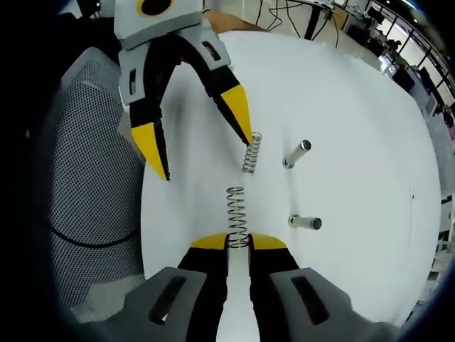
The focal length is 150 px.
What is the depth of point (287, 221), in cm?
16.9
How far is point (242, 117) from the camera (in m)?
0.120
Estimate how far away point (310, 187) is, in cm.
18.0
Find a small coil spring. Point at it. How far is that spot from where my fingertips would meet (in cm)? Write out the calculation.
Where the fingertips would meet: at (237, 238), depth ≈ 12.5 cm
Small coil spring: at (252, 153), depth ≈ 19.1 cm
Ahead = object depth - fingertip depth = 19.1 - 12.5 = 6.6 cm
Right of the fingertips ≈ 2.1 cm
Down from the fingertips ≈ -8.2 cm
Total distance = √(ahead² + right² + down²) = √(6.6² + 2.1² + (-8.2)²) = 10.7 cm
